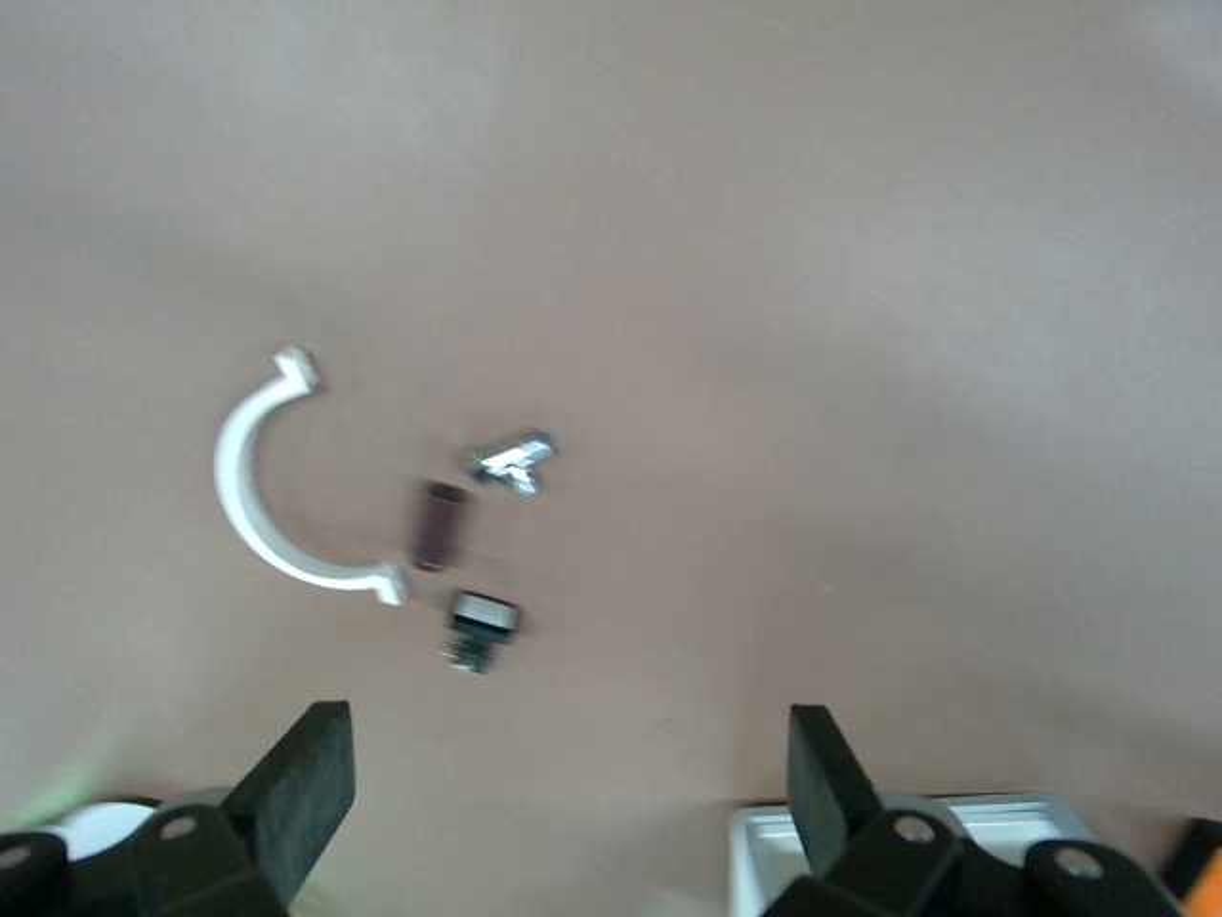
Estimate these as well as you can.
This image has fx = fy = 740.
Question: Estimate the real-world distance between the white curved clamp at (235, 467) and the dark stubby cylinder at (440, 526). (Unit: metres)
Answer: 0.153

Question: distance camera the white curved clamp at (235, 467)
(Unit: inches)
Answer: 21.0

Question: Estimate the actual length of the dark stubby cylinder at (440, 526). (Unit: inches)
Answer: 2.7

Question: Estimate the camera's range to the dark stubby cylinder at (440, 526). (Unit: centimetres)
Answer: 54.2

